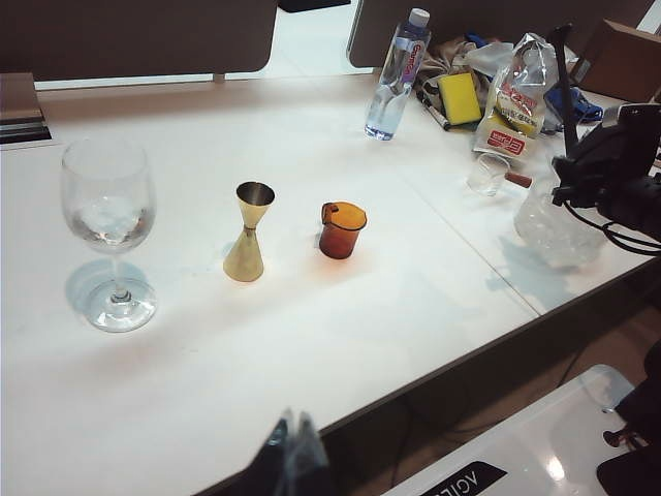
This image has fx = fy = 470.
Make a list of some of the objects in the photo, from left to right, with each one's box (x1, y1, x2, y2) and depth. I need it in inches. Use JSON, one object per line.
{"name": "clear wine glass", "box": [61, 140, 157, 333], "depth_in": 15.7}
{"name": "gold metal jigger", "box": [223, 182, 275, 282], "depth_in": 23.3}
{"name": "amber glass cup", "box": [319, 202, 367, 259], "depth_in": 25.9}
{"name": "clear plastic water bottle", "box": [365, 8, 431, 141], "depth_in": 31.5}
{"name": "beige cloth", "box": [414, 37, 490, 110], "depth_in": 42.9}
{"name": "yellow sponge", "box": [438, 73, 481, 125], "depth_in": 40.0}
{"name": "brown cardboard box", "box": [571, 20, 661, 102], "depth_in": 53.0}

